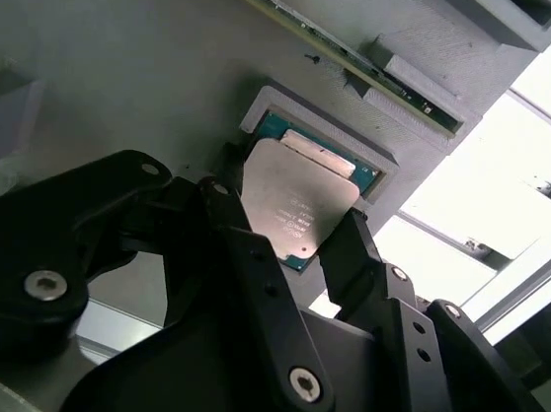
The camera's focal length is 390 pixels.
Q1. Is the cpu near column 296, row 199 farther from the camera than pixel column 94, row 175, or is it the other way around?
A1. the cpu near column 296, row 199

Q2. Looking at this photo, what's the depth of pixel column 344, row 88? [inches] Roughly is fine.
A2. 5 in

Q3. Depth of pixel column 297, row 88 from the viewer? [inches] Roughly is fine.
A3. 5 in

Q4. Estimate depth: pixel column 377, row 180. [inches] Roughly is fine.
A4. 6 in

